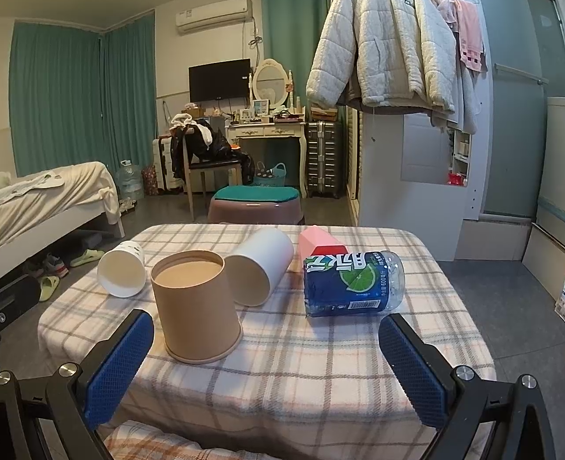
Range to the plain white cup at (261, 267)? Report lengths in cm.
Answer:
29.7cm
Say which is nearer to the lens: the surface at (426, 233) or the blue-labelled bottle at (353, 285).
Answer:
The blue-labelled bottle at (353, 285)
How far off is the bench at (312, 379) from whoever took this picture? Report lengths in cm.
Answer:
21.8cm
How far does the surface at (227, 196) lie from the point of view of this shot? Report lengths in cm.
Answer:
96.4cm
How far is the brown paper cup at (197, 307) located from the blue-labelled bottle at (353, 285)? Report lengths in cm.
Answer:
15.7cm
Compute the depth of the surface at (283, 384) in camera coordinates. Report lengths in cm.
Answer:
21.3cm
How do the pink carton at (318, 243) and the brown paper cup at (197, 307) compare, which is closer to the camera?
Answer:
The brown paper cup
